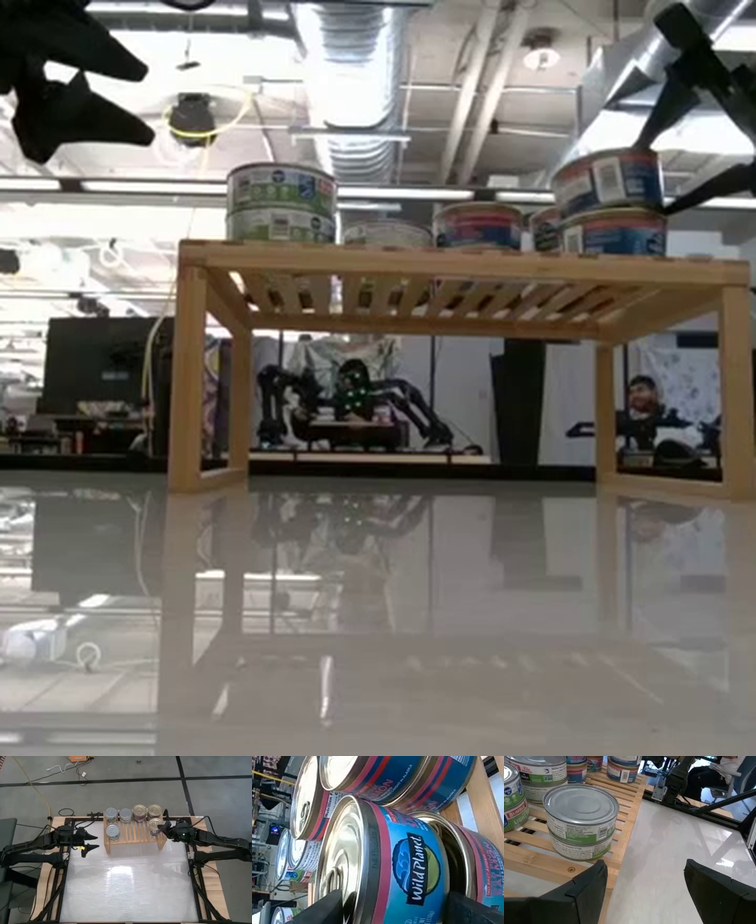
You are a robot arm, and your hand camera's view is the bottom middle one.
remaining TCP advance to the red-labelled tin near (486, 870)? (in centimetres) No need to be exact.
The fingertips would come level with the red-labelled tin near (486, 870) after a forward move of 2 centimetres.

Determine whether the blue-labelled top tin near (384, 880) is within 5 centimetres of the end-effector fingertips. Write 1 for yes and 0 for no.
1

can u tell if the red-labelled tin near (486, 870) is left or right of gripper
From the hand's current position, the red-labelled tin near (486, 870) is to the right.

